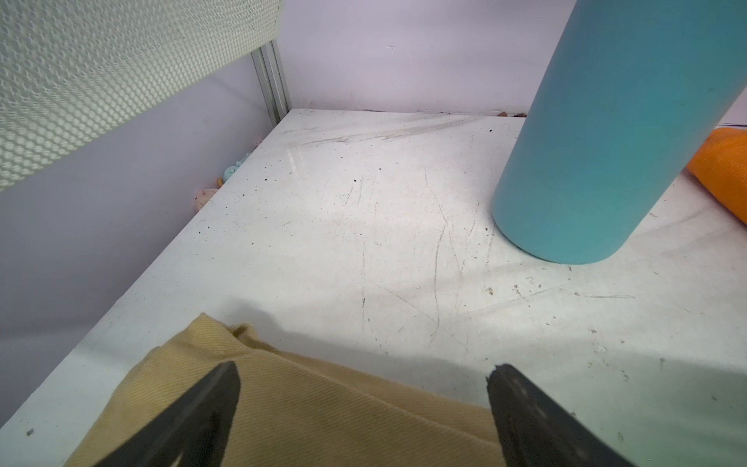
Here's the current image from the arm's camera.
Query: Q: fingertip offset to the blue vase located at [644, 78] in gripper frame (mm)? A rough figure will do.
Result: right: 138, then up: 93, then forward: 87
